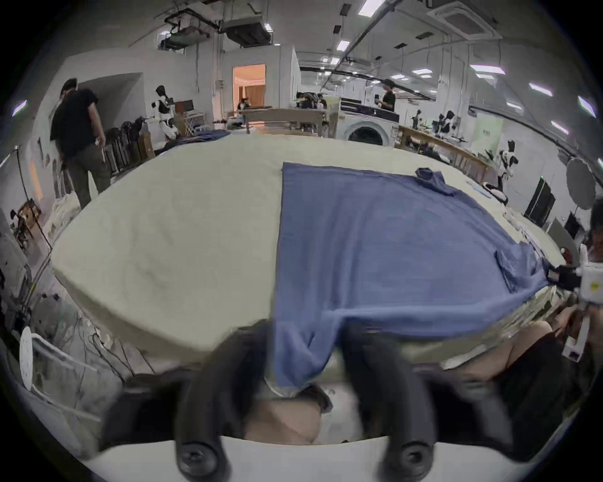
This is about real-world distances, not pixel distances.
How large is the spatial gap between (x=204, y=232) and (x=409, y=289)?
287mm

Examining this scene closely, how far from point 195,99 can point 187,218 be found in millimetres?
6366

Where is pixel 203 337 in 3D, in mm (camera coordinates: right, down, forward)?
(-92, 89, 134)

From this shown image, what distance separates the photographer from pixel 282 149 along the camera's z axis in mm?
624

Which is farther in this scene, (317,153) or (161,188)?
(317,153)

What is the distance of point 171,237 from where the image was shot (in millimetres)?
226

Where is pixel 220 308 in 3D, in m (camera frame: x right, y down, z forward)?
(-0.081, 0.067, 0.159)

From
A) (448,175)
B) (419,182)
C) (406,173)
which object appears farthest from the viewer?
(448,175)

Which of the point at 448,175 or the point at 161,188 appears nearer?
the point at 161,188

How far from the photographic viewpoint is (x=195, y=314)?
0.149 m

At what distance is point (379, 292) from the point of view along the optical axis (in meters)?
0.183

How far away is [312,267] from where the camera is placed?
203 millimetres

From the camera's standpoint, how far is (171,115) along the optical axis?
2270 millimetres

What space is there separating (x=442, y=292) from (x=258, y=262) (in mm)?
241

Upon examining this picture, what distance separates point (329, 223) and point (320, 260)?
0.246 ft

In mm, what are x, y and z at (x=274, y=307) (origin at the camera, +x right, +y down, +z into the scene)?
(-27, 65, 165)

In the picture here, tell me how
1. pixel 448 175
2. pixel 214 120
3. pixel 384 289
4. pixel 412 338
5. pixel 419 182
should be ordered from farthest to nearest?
pixel 214 120 > pixel 448 175 > pixel 419 182 > pixel 384 289 > pixel 412 338

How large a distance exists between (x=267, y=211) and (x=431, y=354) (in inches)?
12.06

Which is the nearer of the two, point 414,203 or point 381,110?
point 414,203

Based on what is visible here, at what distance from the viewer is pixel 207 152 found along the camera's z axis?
23.28 inches

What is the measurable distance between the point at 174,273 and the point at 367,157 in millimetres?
745

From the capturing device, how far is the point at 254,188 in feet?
1.134

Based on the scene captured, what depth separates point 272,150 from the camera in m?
0.598
